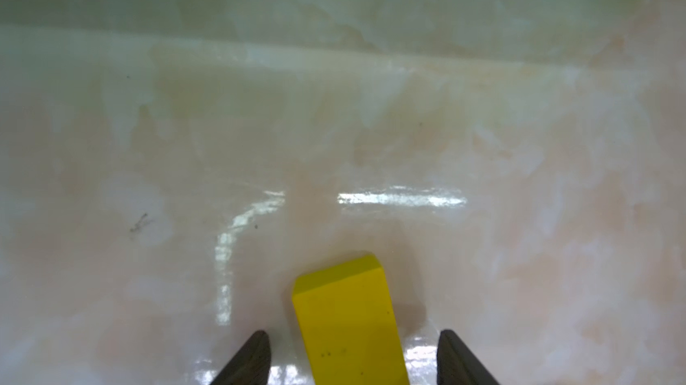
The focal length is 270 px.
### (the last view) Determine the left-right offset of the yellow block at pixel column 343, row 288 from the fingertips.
0.4 cm to the left

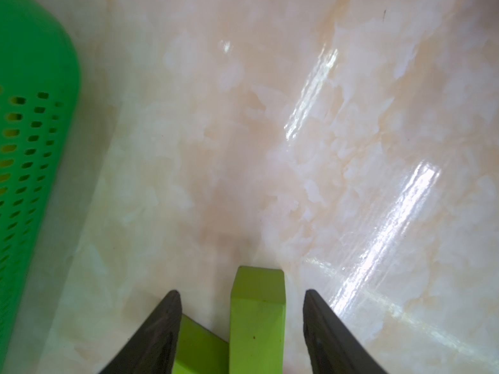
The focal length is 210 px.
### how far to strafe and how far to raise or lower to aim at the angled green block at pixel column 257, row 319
0.7 cm to the right; 2.5 cm down

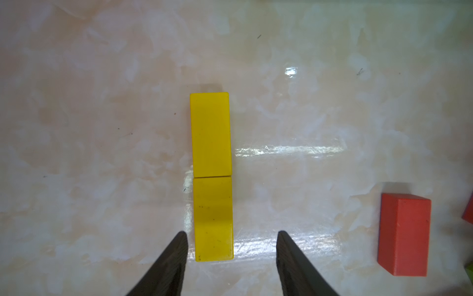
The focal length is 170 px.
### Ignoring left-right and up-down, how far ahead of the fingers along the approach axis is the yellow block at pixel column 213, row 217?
roughly 2.8 cm

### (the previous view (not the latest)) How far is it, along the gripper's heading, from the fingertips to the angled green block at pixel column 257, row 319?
roughly 0.7 cm

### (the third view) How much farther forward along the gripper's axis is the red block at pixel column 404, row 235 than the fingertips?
roughly 2.6 cm

